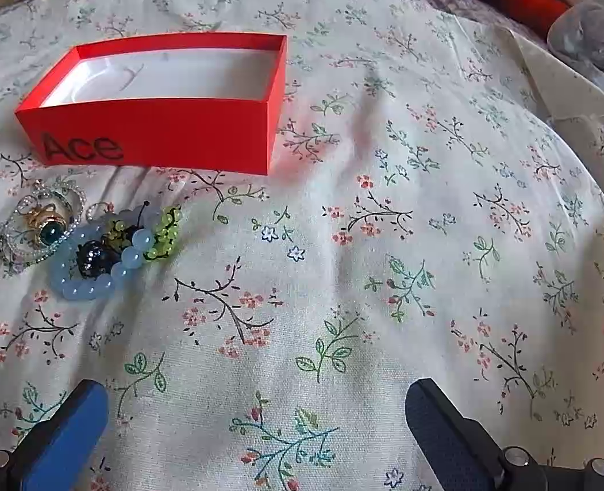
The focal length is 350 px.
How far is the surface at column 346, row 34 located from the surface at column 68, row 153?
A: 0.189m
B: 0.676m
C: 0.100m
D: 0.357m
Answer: D
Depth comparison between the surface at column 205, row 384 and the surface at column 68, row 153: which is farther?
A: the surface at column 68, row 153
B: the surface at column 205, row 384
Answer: A
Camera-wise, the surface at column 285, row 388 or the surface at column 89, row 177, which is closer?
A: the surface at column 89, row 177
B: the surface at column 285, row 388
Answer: B
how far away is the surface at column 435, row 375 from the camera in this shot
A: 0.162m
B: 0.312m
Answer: A
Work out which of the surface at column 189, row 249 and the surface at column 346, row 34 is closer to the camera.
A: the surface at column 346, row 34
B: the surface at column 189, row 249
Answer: B
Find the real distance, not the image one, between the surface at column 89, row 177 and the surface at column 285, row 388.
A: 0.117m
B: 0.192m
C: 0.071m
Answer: B
